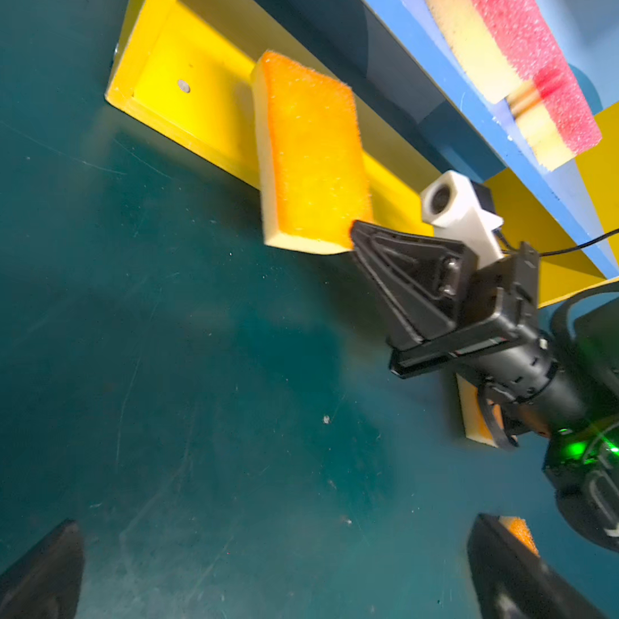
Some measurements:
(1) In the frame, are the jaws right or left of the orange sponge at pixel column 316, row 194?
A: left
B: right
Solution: A: left
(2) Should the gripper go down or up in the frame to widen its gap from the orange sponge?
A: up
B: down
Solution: B: down
